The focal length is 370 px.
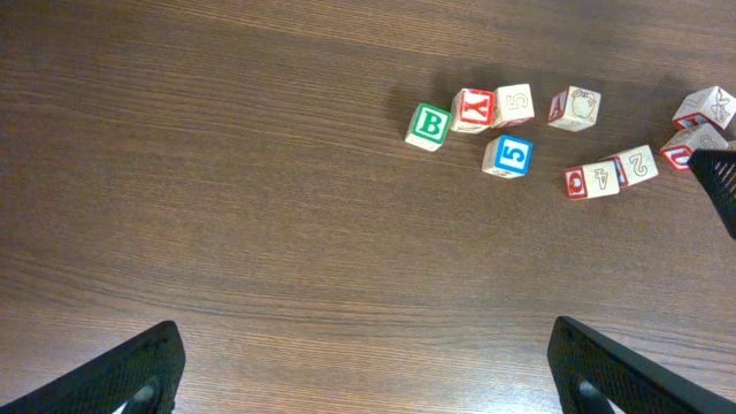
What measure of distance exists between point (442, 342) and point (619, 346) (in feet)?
0.937

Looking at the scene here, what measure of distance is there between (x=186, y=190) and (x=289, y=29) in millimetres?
178

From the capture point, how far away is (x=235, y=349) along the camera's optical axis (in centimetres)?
33.6

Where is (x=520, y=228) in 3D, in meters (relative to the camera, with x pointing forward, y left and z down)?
(0.357, -0.145, 0.019)

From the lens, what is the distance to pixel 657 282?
363 mm

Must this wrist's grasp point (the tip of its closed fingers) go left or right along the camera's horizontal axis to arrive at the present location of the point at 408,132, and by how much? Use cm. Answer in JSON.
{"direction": "right", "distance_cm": 3.7}

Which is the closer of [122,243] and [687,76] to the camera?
[122,243]

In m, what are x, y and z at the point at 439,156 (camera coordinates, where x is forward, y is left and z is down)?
(0.354, -0.067, -0.049)

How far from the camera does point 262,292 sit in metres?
0.339

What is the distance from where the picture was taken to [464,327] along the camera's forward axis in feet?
1.146

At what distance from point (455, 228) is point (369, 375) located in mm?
158

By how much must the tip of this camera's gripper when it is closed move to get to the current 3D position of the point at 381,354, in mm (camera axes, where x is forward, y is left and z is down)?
(248, -12, 101)

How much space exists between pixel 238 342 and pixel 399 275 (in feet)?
0.518

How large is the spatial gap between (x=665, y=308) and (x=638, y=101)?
20.6cm

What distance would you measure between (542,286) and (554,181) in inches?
4.04

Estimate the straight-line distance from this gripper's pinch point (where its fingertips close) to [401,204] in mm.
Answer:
260

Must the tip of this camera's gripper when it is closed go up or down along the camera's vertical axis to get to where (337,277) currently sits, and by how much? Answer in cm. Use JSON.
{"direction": "down", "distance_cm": 3.0}

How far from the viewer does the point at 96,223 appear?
333mm

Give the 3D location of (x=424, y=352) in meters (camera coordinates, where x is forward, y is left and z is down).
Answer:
(0.346, -0.052, 0.134)

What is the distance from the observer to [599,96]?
333mm

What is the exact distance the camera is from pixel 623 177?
33.5 cm

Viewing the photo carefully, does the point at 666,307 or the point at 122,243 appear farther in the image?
the point at 666,307

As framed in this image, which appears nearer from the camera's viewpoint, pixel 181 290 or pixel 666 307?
pixel 181 290

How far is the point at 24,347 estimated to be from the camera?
0.325 meters

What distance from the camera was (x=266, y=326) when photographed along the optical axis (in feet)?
1.110
